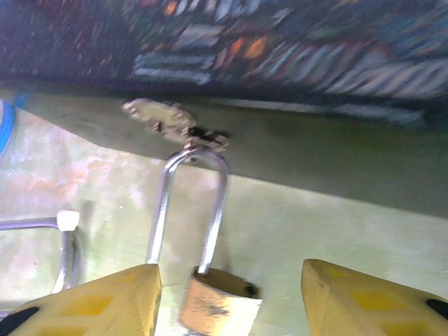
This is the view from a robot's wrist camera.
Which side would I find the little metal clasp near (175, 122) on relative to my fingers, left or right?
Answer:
left
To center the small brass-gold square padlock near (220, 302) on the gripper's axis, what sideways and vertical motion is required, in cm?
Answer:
0.4 centimetres left, 2.3 centimetres down
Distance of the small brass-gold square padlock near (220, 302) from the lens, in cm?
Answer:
around 10.9 centimetres
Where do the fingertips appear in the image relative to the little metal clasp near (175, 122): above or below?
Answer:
below
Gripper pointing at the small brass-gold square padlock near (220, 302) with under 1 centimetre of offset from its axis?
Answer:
nope
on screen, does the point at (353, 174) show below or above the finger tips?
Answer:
above
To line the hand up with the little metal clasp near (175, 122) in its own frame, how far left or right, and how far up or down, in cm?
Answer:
1.6 centimetres left, 5.1 centimetres up
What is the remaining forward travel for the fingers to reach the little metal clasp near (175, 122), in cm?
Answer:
around 0.6 centimetres
